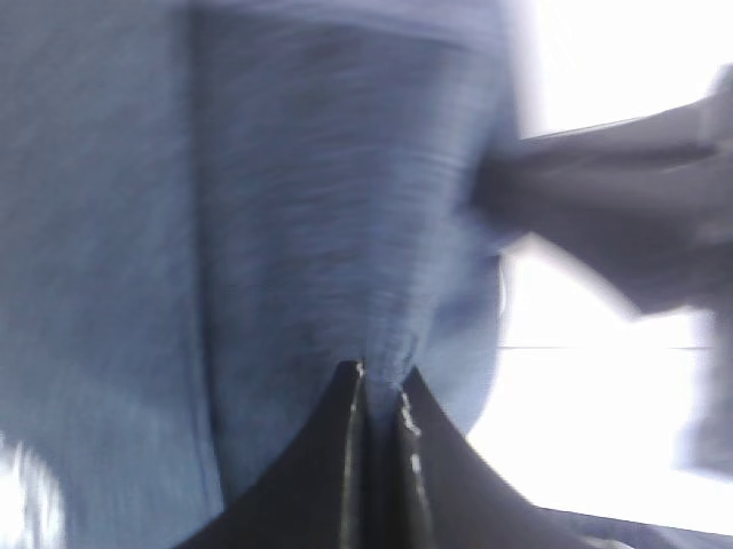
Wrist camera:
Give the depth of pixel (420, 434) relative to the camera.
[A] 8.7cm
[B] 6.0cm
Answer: [A]
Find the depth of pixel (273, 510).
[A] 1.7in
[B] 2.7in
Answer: [B]
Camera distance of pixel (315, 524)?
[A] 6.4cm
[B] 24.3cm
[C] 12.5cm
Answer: [A]
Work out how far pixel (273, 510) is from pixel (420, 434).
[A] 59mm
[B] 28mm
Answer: [B]
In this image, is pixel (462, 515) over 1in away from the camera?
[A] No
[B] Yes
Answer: [B]
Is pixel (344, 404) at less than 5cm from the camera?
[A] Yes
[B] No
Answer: [B]
